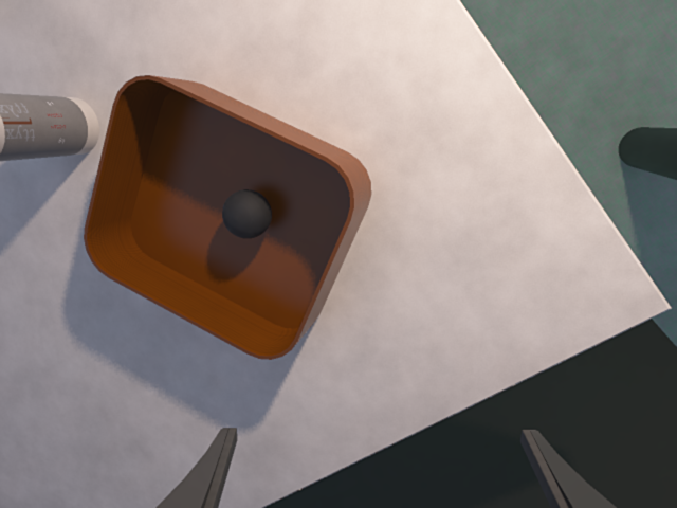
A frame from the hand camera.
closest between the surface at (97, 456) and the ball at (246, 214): The ball at (246, 214)
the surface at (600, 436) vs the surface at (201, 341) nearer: The surface at (201, 341)
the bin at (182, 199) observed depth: 467 millimetres
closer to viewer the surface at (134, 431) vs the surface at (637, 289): The surface at (637, 289)
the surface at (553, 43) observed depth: 1104 millimetres
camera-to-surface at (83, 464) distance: 600 millimetres
